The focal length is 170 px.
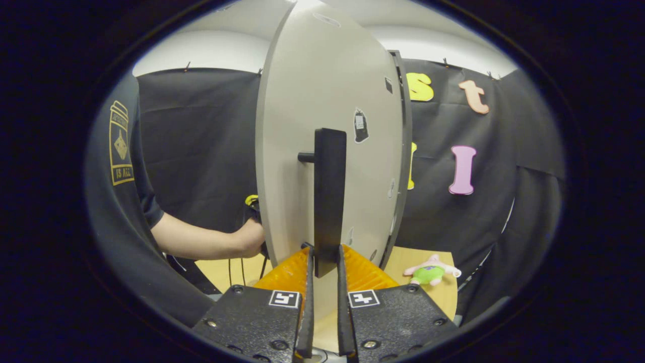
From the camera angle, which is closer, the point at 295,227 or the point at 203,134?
the point at 295,227

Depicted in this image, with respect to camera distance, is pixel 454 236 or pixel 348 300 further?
pixel 454 236

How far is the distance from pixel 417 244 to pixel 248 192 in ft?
3.99

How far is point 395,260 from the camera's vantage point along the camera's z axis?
0.67 metres

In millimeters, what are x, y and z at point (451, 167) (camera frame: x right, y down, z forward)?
(774, -124, 763)

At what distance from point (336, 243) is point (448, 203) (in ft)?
3.29

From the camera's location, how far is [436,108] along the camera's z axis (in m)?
0.76

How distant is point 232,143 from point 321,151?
0.95m

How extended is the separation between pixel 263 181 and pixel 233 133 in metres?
0.94

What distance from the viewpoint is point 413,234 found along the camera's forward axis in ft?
3.04

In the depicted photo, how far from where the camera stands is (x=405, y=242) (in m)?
0.96

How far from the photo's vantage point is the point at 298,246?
0.492ft

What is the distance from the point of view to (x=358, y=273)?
95 mm

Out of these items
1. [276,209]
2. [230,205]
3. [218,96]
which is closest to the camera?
[276,209]

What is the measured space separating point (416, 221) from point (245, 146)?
4.006 feet

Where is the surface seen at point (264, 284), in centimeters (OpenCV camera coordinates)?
(-3.9, 7.2, 8.2)

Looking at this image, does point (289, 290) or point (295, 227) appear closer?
point (289, 290)

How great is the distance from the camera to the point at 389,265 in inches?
25.05

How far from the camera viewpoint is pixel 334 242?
0.14 m

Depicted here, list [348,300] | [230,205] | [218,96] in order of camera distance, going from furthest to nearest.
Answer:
[230,205]
[218,96]
[348,300]

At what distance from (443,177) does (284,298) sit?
41.67 inches

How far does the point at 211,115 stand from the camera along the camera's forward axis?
0.69 meters

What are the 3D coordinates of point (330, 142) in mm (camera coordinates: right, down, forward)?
(4, -35, 112)
